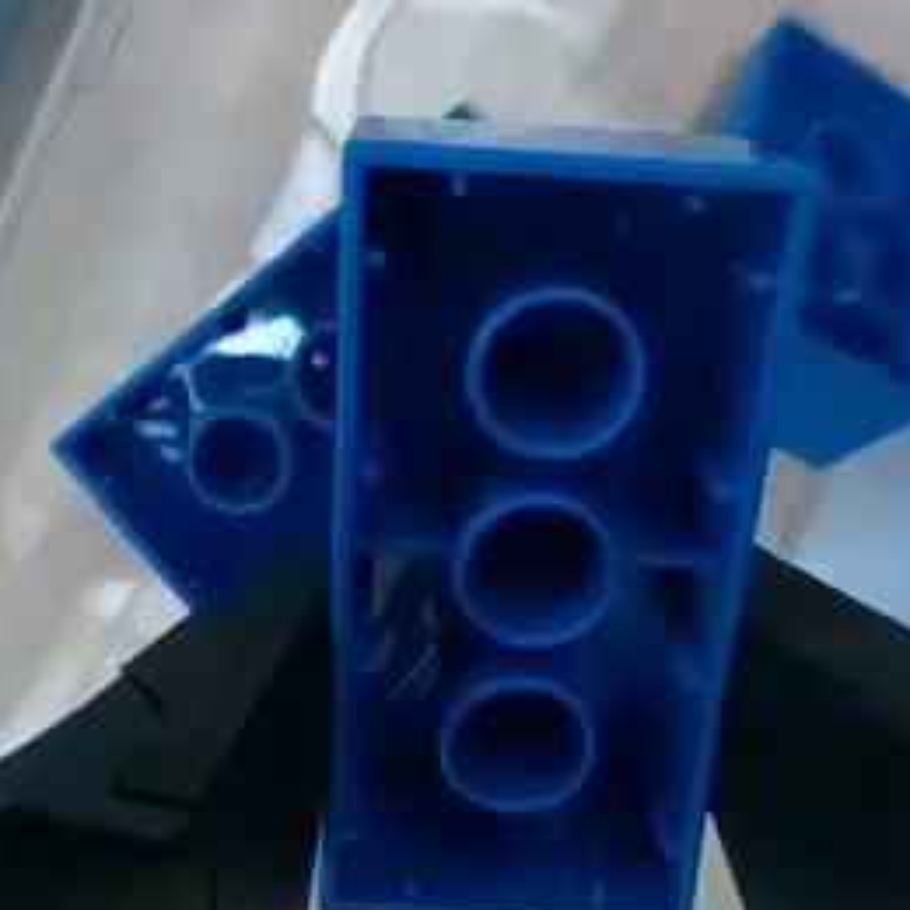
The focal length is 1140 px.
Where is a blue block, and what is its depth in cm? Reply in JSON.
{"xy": [568, 260], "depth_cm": 8.2}
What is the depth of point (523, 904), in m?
0.092
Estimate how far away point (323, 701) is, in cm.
8.8
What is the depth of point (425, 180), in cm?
8.0
